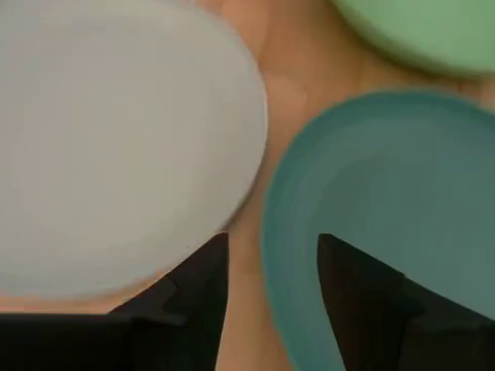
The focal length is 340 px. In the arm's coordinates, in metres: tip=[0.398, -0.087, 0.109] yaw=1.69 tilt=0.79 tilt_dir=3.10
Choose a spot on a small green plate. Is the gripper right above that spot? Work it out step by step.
Small green plate: at (410, 175)
Spot straight below the gripper: (229, 293)
Offset right in the picture ≈ 0.148 m
Offset up in the picture ≈ 0.094 m
Picture right, in the arm's axes = (cos(yaw), sin(yaw)) = (cos(1.69), sin(1.69)) = (-0.119, 0.993)
Picture up, in the arm's axes = (-sin(yaw), cos(yaw)) = (-0.993, -0.119)
Move = offset right · picture right + offset up · picture up = 0.148 · (-0.119, 0.993) + 0.094 · (-0.993, -0.119) = (-0.111, 0.136) m
Goal = tip + move = (0.398, -0.087) + (-0.111, 0.136) = (0.287, 0.049) m
Distance to move = √((-0.111)² + 0.136²) = 0.176 m
Lined up (within 0.02 m)? 0.176 ≥ 0.02, so no
